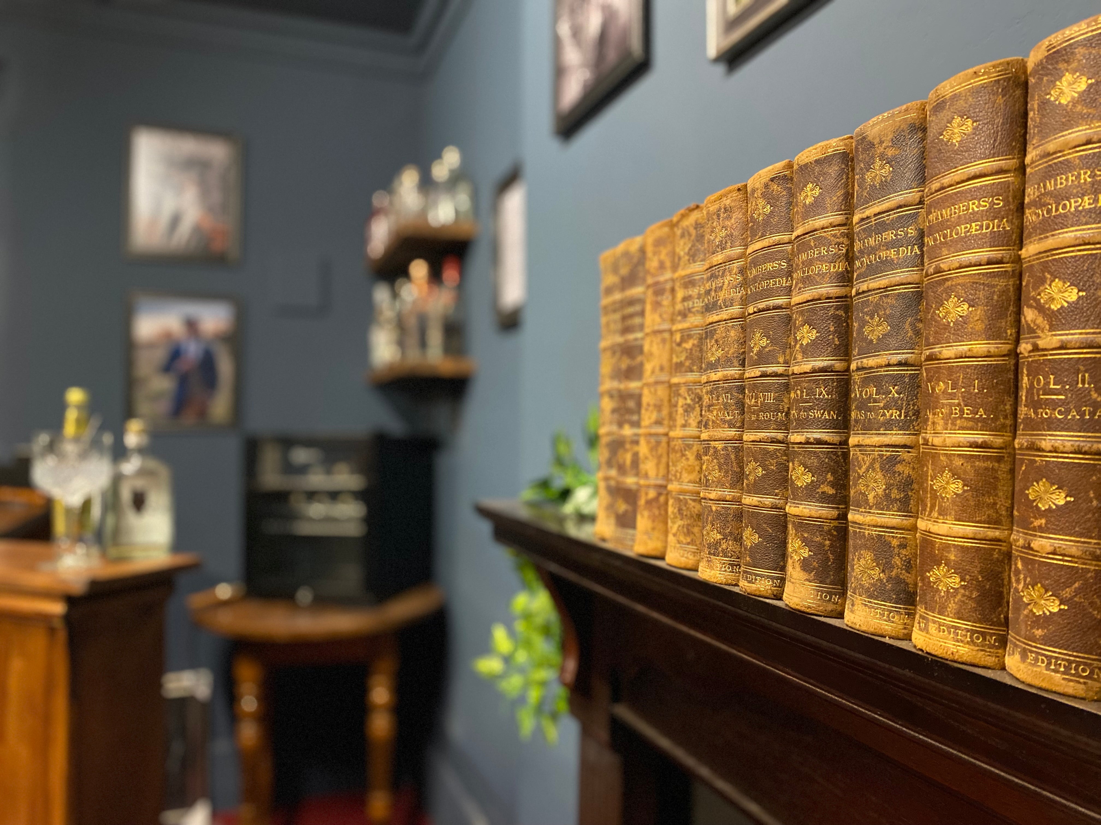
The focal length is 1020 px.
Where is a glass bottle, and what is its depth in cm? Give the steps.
Location: (92, 502)
Endpoints: (75, 387), (84, 542)
Size in the image = √((84 − 75)² + (542 − 387)²) = 155 px
Physical size ≈ 27.4 cm
Depth = focal length × physical size ÷ size in the image = 1020 × 27.4 ÷ 155 = 180.3 cm
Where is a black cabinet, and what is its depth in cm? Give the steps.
Location: (337, 516)
Endpoints: (247, 531), (432, 501)
Size in the image = √((432 − 247)² + (531 − 501)²) = 187 px
Physical size ≈ 48.7 cm
Depth = focal length × physical size ÷ size in the image = 1020 × 48.7 ÷ 187 = 265.6 cm
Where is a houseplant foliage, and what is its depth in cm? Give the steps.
Location: (536, 607)
Endpoints: (520, 736), (592, 406)
Size in the image = √((592 − 520)² + (736 − 406)²) = 338 px
Physical size ≈ 51.5 cm
Depth = focal length × physical size ÷ size in the image = 1020 × 51.5 ÷ 338 = 155.4 cm
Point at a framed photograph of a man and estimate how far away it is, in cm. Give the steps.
Location: (183, 361)
Endpoints: (177, 295), (188, 429)
Size in the image = √((188 − 177)² + (429 − 295)²) = 134 px
Physical size ≈ 38.6 cm
Depth = focal length × physical size ÷ size in the image = 1020 × 38.6 ÷ 134 = 293.8 cm
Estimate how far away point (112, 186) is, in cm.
286.4
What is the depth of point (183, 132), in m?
2.918
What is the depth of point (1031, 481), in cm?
76.6
